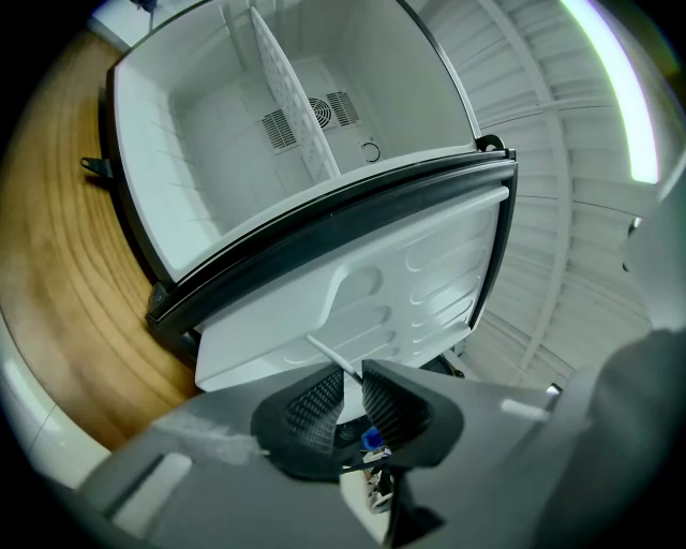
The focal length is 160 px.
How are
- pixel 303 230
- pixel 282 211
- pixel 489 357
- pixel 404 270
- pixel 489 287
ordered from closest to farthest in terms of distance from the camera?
pixel 303 230 → pixel 282 211 → pixel 404 270 → pixel 489 287 → pixel 489 357

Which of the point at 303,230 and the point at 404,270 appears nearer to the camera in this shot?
the point at 303,230

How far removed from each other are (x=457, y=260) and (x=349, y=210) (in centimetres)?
16.9

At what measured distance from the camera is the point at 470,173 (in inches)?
4.42

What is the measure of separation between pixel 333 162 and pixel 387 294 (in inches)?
6.51

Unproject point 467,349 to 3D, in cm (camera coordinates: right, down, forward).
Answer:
(263.1, 154.2, 294.9)

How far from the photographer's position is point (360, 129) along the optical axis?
0.283 meters

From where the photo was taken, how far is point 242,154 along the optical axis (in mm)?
251

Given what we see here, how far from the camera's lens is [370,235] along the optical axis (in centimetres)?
12.3

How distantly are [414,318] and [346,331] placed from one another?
0.112 metres

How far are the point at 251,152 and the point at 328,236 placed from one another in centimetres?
32.9

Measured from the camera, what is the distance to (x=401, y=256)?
6.18 inches

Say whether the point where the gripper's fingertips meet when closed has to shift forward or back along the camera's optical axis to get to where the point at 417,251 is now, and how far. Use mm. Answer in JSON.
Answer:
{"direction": "forward", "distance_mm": 50}

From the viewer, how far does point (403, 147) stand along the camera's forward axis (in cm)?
27.1

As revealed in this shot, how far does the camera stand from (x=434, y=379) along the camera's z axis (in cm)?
7.0

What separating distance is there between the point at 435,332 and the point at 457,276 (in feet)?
0.487

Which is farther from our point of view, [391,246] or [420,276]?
[420,276]

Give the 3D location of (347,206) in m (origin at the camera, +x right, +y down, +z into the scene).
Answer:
(-0.001, -0.053, 0.111)

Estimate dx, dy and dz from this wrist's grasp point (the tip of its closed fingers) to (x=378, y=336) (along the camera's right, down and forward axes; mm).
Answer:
(37, 32, 123)

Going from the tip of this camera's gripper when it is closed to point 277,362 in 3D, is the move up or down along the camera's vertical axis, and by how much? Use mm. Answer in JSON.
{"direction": "down", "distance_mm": 58}

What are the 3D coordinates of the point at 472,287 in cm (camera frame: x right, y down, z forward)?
(22.6, 1.6, 25.5)

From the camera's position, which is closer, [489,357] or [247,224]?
[247,224]

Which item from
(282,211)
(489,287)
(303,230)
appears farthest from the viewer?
(489,287)

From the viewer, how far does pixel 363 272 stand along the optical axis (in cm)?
15.5

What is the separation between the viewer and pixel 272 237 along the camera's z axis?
111 millimetres

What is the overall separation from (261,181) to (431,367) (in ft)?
3.334

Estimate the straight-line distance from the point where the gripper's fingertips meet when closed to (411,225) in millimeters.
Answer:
106
